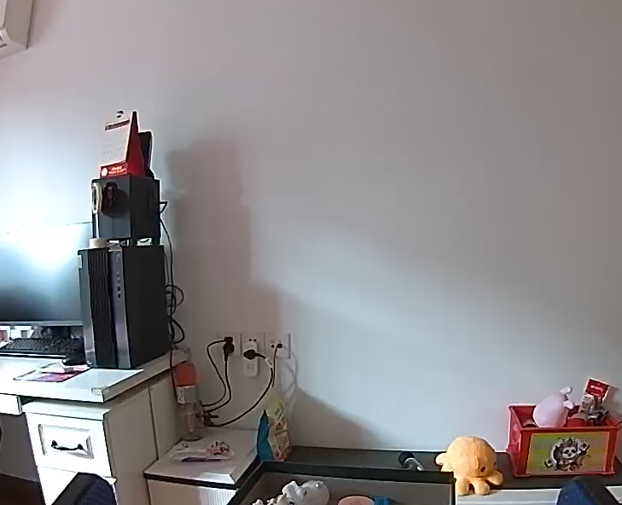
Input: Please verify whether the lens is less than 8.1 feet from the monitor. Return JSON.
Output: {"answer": true}
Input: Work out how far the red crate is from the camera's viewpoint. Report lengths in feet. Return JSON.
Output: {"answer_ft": 4.3}
